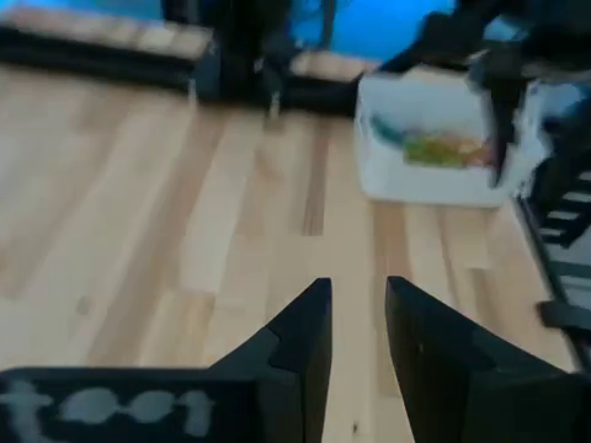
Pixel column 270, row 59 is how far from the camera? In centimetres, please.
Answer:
Roughly 53.3cm
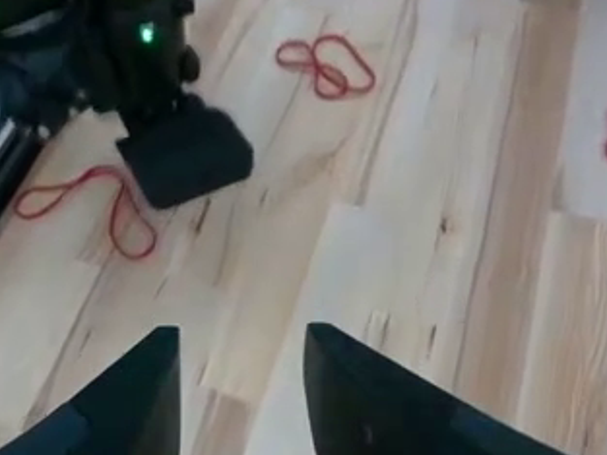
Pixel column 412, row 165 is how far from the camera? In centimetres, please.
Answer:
Roughly 45.1cm
